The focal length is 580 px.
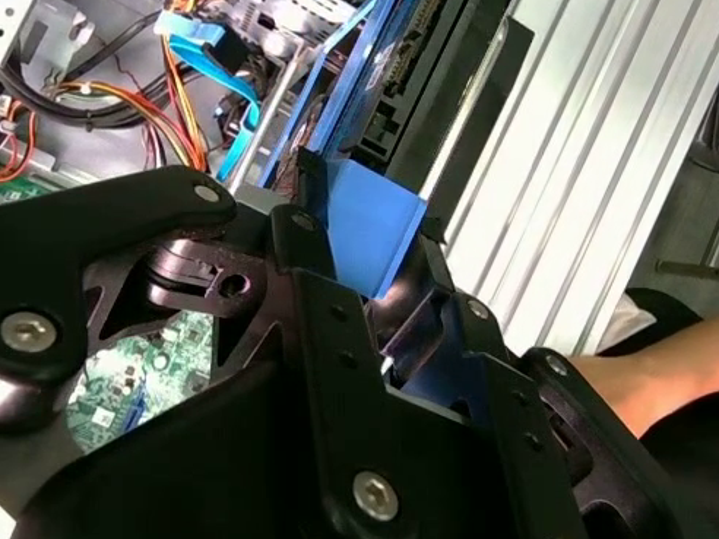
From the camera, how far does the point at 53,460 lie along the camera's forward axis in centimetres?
6.3

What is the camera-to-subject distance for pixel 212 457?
67 mm

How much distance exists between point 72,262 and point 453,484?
0.060 m

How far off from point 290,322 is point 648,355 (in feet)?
1.760

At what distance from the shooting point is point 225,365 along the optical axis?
10.6 cm

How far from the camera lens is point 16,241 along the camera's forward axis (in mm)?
73

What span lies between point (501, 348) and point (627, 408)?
0.438 meters

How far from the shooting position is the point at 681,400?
521mm

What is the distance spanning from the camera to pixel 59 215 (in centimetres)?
8.1

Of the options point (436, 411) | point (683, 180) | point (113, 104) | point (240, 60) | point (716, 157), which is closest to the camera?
point (436, 411)

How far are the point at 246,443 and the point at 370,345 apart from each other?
0.083 feet

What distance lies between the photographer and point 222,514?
6.2cm

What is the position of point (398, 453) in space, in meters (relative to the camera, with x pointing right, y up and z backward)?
(0.005, -0.023, -0.072)

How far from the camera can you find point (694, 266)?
5.015 ft

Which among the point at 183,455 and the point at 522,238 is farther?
the point at 522,238

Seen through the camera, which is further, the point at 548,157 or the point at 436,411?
the point at 548,157

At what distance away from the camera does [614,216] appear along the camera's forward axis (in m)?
0.538

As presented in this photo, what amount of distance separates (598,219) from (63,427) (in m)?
0.533

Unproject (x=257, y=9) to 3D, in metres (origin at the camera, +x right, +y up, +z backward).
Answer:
(-0.059, 0.152, -0.328)

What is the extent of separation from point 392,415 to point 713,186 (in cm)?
173.7

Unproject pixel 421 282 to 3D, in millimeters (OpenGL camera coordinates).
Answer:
(14, -3, -134)

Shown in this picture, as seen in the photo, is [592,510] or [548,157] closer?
[592,510]

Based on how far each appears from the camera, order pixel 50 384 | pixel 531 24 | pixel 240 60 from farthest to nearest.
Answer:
pixel 531 24 → pixel 240 60 → pixel 50 384
